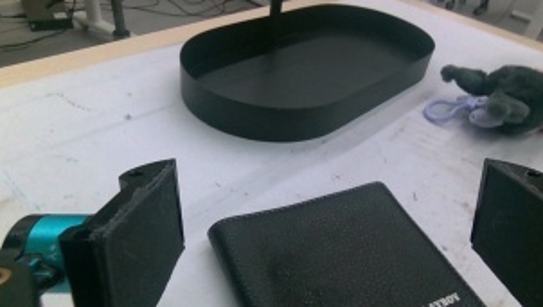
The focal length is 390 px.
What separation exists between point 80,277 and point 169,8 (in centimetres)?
256.7

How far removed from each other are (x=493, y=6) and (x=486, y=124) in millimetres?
3541

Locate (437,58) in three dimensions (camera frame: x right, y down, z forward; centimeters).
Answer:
(20.6, -11.8, 47.7)

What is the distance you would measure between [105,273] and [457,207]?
24.4cm

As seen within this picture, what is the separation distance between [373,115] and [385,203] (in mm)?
134

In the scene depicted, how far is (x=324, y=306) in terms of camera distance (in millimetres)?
171

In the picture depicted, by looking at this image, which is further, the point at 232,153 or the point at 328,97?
the point at 328,97

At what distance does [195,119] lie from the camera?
1.009ft

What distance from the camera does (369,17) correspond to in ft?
1.549

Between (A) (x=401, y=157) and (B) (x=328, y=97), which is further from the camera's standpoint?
(B) (x=328, y=97)

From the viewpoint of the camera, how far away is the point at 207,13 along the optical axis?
2414 mm

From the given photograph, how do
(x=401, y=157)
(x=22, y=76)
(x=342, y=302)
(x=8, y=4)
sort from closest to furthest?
1. (x=342, y=302)
2. (x=401, y=157)
3. (x=22, y=76)
4. (x=8, y=4)

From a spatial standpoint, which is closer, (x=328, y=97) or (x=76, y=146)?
(x=76, y=146)

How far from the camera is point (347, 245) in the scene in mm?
201

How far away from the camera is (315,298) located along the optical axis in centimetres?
17.3

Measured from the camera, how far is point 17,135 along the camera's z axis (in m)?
0.271

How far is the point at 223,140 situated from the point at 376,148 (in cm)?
11.9

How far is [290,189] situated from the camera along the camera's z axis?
0.254 metres

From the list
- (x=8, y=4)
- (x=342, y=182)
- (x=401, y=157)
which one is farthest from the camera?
(x=8, y=4)

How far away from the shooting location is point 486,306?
0.591 feet

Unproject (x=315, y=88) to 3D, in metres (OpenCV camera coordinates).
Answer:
(0.043, -0.062, 0.375)

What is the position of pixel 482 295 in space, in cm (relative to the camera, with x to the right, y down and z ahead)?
(11.4, 7.6, 19.9)

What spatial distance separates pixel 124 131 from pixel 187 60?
0.095 m
